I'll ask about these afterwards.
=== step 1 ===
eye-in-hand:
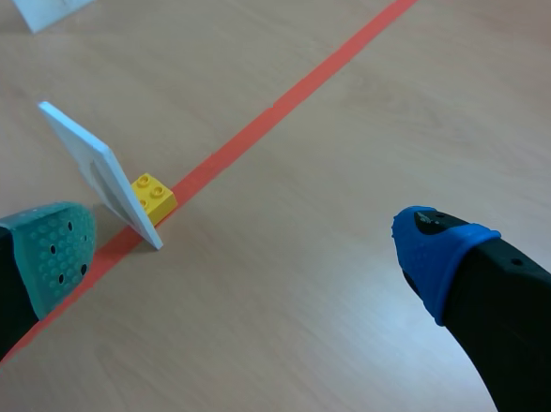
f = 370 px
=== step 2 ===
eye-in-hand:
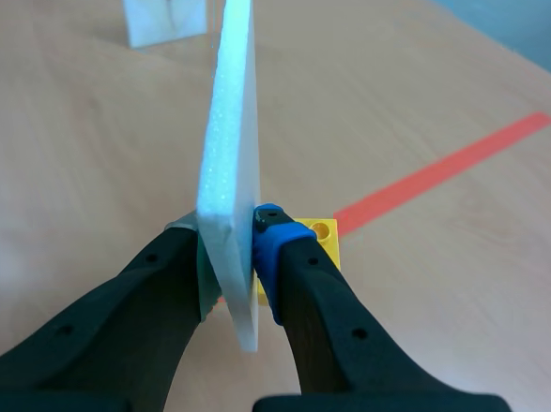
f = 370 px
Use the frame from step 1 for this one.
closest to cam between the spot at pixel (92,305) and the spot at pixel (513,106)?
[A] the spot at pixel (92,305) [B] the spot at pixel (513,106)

[A] the spot at pixel (92,305)

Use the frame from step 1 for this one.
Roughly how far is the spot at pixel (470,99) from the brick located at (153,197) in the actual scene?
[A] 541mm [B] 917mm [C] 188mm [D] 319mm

[D] 319mm

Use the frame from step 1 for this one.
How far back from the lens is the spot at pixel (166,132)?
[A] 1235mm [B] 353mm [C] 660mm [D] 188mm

[B] 353mm

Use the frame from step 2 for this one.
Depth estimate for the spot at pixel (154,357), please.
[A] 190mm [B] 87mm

[B] 87mm

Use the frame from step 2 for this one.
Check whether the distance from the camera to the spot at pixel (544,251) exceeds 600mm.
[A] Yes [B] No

[B] No

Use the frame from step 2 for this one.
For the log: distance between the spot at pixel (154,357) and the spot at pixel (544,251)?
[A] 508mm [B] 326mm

[B] 326mm

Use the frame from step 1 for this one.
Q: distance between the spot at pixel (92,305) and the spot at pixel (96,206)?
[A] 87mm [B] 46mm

[A] 87mm

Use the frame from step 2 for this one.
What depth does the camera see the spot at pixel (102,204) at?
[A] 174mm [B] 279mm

[B] 279mm

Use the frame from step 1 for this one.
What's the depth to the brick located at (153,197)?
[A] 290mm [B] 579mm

[A] 290mm

